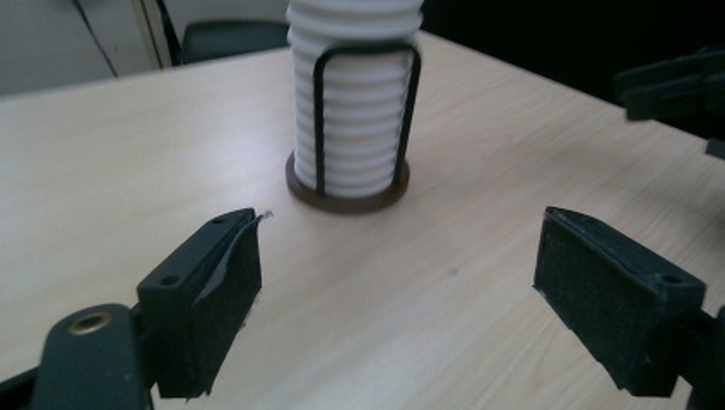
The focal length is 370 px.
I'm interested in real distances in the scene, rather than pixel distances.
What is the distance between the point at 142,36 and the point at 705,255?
1.638m

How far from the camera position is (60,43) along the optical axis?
47.43 inches

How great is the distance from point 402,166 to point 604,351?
0.867 ft

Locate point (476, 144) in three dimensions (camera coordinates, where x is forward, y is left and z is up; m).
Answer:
(0.389, -0.119, 0.064)

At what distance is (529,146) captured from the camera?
0.394 meters

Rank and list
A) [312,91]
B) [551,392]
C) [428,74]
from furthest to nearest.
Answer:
[428,74] → [312,91] → [551,392]

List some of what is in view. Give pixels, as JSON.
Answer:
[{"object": "wire holder", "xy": [368, 120]}]

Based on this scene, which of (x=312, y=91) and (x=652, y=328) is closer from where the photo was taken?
(x=652, y=328)

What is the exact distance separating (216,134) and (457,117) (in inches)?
10.53

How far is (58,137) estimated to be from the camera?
1.144 ft

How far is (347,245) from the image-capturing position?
270 mm

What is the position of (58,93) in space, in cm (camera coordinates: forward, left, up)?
(41.6, 34.3, 12.7)

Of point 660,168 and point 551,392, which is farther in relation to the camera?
point 660,168

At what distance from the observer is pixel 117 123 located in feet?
1.229

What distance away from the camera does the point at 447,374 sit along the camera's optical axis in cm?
20.2

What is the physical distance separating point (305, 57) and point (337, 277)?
143 millimetres

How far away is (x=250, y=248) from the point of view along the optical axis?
0.092 m

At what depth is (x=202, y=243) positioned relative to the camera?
0.079m
